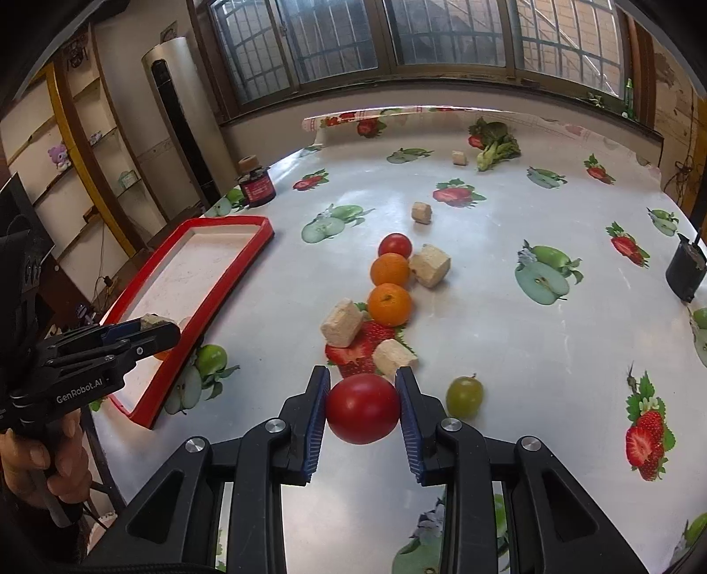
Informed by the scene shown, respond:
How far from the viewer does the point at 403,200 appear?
1.159 feet

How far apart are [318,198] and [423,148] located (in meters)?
0.268

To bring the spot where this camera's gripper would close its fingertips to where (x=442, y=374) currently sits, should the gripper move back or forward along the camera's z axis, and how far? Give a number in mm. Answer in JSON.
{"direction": "forward", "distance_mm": 59}

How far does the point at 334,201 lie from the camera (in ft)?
1.287

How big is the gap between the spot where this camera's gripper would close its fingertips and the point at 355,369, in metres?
0.078

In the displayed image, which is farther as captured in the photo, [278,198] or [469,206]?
[278,198]

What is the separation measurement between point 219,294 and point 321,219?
0.565ft

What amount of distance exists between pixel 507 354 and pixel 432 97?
132.0 centimetres

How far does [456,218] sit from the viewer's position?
0.306 m

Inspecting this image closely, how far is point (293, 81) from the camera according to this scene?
1.260 m

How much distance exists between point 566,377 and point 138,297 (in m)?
0.541

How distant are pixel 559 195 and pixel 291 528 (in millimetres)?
508

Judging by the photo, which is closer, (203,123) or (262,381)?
(262,381)

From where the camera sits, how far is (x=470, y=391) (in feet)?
0.508

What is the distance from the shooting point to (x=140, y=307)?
12.44 inches

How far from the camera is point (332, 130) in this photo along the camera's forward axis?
1.911 feet

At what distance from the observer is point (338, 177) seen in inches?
17.75

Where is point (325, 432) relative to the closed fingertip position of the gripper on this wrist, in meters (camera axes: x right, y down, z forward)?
(-0.026, 0.054, 0.047)

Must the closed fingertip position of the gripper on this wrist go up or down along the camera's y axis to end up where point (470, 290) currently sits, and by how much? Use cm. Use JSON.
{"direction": "up", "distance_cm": 4.9}

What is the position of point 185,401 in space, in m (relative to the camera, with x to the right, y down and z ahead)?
(-0.168, 0.093, 0.210)

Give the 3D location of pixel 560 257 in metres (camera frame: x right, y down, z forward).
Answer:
(0.218, -0.052, 0.237)

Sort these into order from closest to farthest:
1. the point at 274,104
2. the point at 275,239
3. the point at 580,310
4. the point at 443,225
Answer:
the point at 580,310
the point at 443,225
the point at 275,239
the point at 274,104

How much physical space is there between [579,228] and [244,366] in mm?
421

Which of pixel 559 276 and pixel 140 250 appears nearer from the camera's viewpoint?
pixel 559 276

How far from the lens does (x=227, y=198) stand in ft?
1.519

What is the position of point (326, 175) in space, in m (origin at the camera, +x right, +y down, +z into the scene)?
(-0.065, -0.244, 0.472)

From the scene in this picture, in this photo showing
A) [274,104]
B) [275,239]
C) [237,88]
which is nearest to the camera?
[275,239]
